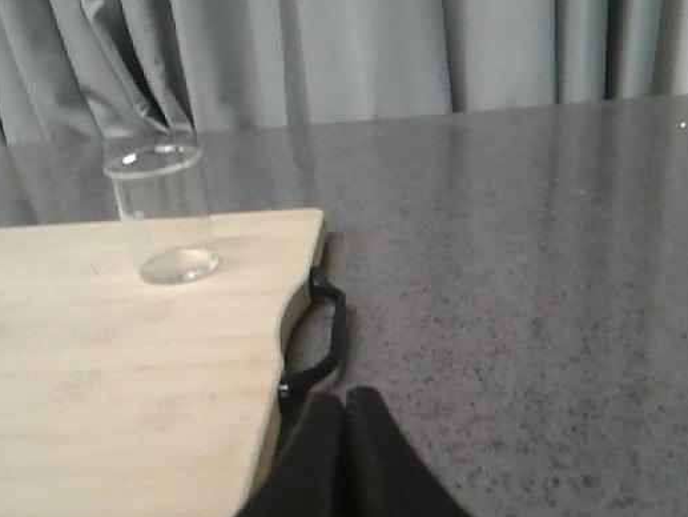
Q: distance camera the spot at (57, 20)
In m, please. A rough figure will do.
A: 0.71 m
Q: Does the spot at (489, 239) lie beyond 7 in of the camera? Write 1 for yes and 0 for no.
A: 1
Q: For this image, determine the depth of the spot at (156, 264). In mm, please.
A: 344 mm
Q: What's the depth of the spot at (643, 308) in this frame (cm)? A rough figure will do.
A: 31 cm
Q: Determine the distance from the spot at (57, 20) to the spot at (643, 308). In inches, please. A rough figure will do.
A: 26 in
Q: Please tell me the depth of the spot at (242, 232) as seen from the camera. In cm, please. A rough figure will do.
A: 40 cm
